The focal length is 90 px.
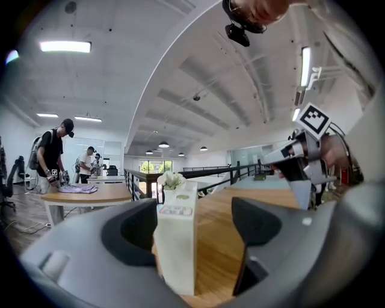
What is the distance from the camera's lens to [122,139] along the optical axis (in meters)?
3.794

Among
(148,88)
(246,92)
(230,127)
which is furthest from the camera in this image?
(230,127)

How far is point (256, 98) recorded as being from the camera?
2625 millimetres

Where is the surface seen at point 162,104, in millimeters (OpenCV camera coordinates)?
(-1322, -2027, 3409)

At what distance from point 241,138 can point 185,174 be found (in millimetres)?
5605

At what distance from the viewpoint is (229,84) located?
244.2 centimetres

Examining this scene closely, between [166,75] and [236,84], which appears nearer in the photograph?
[166,75]

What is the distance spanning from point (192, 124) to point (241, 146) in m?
3.321

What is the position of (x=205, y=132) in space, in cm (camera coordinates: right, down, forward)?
(80.5, -145.4, 619.0)

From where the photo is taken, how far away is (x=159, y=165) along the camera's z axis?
5925 millimetres

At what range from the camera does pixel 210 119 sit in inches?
184.58

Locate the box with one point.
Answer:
(176,240)

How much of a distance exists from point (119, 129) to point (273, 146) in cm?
879.4

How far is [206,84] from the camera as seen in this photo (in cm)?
244.9

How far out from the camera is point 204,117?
4.353 meters

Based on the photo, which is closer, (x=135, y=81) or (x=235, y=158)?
(x=135, y=81)

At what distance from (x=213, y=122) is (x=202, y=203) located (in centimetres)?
484.6

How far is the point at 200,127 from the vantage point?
232.89 inches
